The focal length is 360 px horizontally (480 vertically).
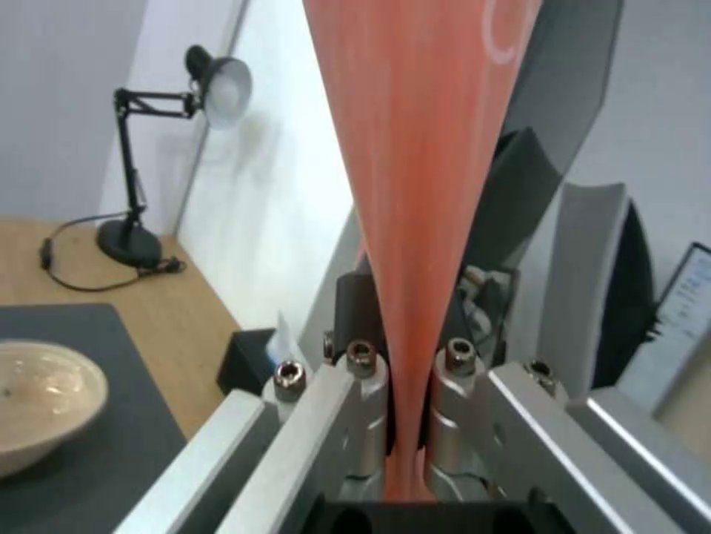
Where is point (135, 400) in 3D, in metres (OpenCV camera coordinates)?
(-0.368, 0.168, 0.584)

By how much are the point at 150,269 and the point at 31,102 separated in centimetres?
59.4

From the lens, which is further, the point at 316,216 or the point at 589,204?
the point at 589,204

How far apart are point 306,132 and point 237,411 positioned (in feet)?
2.657

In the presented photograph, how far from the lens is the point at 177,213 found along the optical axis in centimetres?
109.8

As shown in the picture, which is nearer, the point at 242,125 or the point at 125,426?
the point at 125,426

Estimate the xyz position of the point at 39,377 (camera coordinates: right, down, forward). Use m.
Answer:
(-0.439, 0.116, 0.485)

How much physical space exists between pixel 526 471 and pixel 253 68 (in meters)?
1.022

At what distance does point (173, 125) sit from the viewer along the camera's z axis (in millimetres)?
1085

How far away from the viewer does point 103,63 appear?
1.125 m

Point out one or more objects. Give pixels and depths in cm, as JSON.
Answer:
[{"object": "table", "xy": [133, 297], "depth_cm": 79.3}, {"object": "lamp", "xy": [129, 240], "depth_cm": 89.7}, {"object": "bowl", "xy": [41, 401], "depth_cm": 46.9}]

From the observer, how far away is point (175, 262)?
94.8 cm

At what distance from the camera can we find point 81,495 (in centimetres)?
44.9

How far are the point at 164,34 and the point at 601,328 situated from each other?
170.3cm

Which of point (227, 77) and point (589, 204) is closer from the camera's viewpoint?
point (227, 77)

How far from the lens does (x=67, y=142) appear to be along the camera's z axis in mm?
1151

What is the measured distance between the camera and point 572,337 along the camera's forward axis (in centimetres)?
146.1

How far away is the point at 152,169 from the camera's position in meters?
1.145
